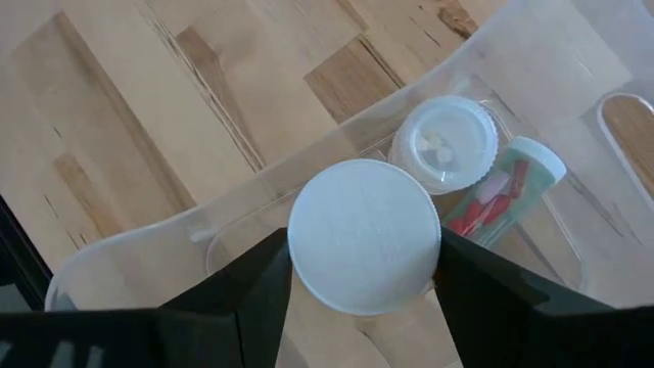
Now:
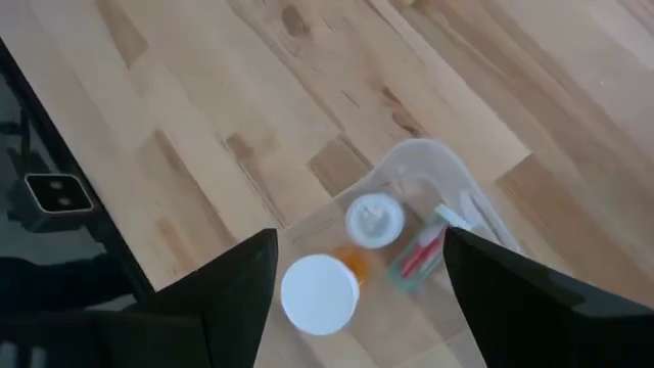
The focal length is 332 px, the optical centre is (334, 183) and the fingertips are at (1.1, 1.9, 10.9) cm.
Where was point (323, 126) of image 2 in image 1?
[334, 22]
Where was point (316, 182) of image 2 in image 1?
[318, 106]
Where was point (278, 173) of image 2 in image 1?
[258, 91]
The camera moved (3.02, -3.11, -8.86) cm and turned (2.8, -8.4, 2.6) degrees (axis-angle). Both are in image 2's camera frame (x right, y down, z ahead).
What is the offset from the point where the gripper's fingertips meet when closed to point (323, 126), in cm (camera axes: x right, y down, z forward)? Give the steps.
In image 1: (334, 22)
Lens distortion: small
Corrected for the turn = (334, 22) rotated by (-2.8, 8.4, -2.6) degrees = (376, 39)
Disparity in y = 39 - 126 = -87 px
Pixels from centre = 39 - 183 = -144 px
Depth = (focal length * move down - pixels from centre * move ahead) / disparity = (332 * (-3.11) - (-144) * (-8.86)) / (-87) = (-1032.52 - 1275.84) / (-87) = -2308.36 / (-87) = 26.5 cm
Right of the camera = (x - centre x) * depth / focal length = (323 - 334) * 26.5 / 332 = -0.9 cm
Down from the camera = (y - centre y) * depth / focal length = (126 - 183) * 26.5 / 332 = -4.5 cm
From the fingertips = (right, down, depth) - fingertips = (-0.9, -4.5, 26.5) - (1.1, 1.9, 10.9) = (-2.0, -6.4, 15.6) cm
Between the fingers? no
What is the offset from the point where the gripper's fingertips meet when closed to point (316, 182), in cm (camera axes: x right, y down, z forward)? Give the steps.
In image 1: (318, 106)
Lens distortion: small
Corrected for the turn = (318, 106) rotated by (-2.8, 8.4, -2.6) degrees = (364, 122)
Disparity in y = 122 - 182 = -60 px
Pixels from centre = 122 - 183 = -61 px
Depth = (focal length * move down - pixels from centre * move ahead) / disparity = (332 * (-3.11) - (-61) * (-8.86)) / (-60) = (-1032.52 - 540.46) / (-60) = -1572.98 / (-60) = 26.2 cm
Right of the camera = (x - centre x) * depth / focal length = (316 - 334) * 26.2 / 332 = -1.4 cm
Down from the camera = (y - centre y) * depth / focal length = (182 - 183) * 26.2 / 332 = -0.1 cm
From the fingertips = (right, down, depth) - fingertips = (-1.4, -0.1, 26.2) - (1.1, 1.9, 10.9) = (-2.5, -2.0, 15.3) cm
Between the fingers? no
